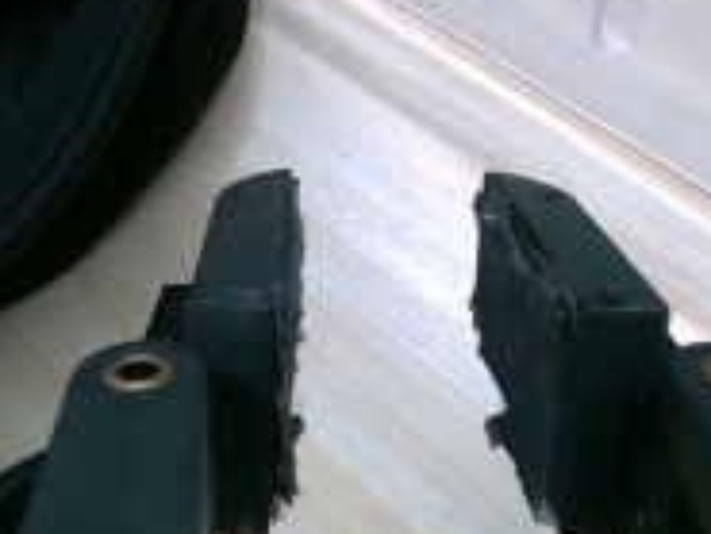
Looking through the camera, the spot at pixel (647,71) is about 8 in away.
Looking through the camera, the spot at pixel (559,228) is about 4 in away.
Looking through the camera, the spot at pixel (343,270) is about 8 in away.
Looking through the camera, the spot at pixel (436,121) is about 9 in away.
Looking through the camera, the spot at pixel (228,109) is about 9 in away.
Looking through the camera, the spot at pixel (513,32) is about 9 in away.
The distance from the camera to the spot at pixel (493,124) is 9 in.
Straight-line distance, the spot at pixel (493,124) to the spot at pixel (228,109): 3 in.
